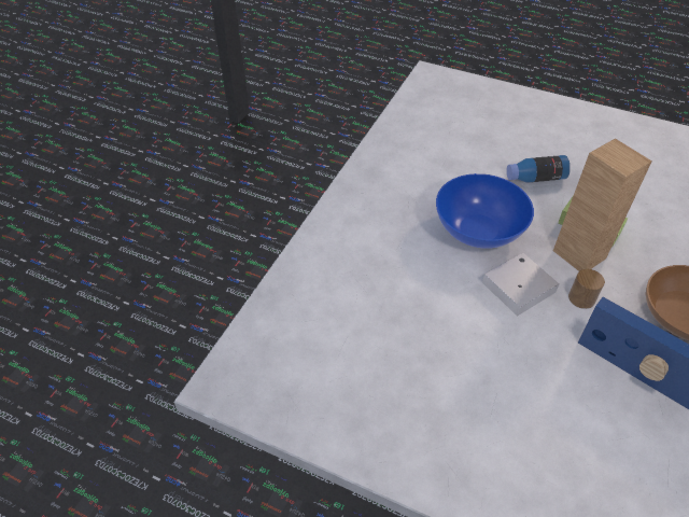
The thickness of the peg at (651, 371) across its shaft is 3.4 centimeters.
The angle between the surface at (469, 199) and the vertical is 44 degrees.
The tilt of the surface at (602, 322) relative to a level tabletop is 90 degrees.
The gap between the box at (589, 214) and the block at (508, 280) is 6.4 centimeters.
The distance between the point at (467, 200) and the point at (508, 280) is 20.0 centimeters.
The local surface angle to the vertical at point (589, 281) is 89 degrees.
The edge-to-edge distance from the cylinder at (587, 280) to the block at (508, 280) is 2.0 centimeters.
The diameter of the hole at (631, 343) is 2.0 centimeters.
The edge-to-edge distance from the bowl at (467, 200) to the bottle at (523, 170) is 6.1 centimeters.
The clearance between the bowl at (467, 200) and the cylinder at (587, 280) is 11.0 centimeters.
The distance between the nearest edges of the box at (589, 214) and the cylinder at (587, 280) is 3.2 centimeters.
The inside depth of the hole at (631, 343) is 0.4 centimeters.
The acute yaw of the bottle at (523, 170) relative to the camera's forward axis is 81 degrees.
